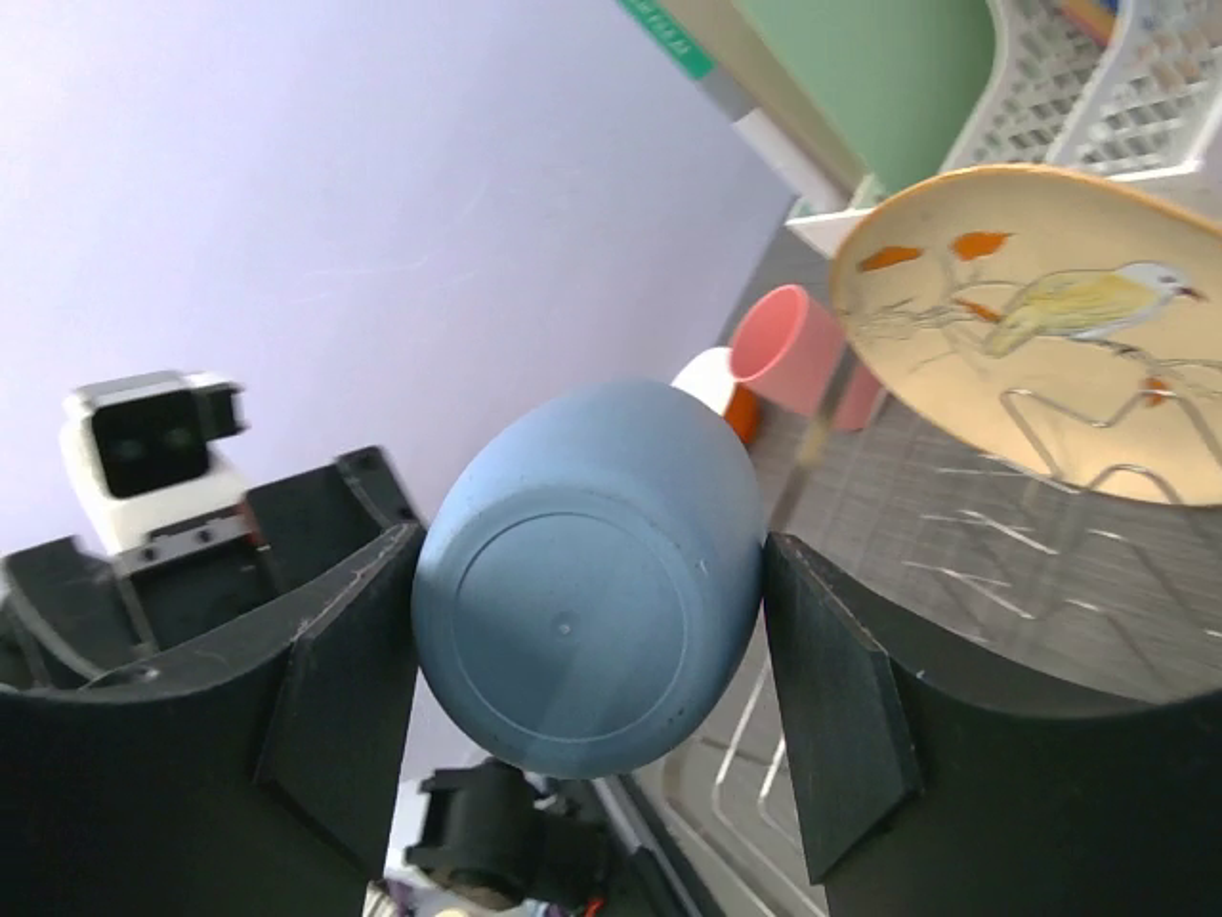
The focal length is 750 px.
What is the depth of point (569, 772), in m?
0.117
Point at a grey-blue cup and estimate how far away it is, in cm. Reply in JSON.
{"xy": [587, 587], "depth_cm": 11.1}
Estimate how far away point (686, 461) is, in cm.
12.6
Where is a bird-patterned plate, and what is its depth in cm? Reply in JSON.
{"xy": [1033, 304], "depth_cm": 30.8}
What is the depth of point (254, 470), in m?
0.715
